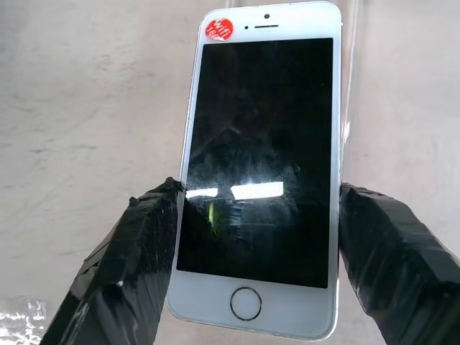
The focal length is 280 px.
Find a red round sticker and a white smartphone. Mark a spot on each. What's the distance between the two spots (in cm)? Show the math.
Red round sticker: at (219, 30), depth: about 11.0 cm
White smartphone: at (256, 258), depth: about 9.1 cm
Offset in the image plane: about 8.4 cm
Depth offset = 11.0 - 9.1 = 1.9 cm
Distance = sqrt(offset in the image plane^2 + depth offset^2) = sqrt(8.4^2 + 1.9^2) = 8.6 cm
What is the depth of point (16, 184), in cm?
12.5
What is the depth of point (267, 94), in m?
0.102
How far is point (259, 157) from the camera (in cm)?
9.8
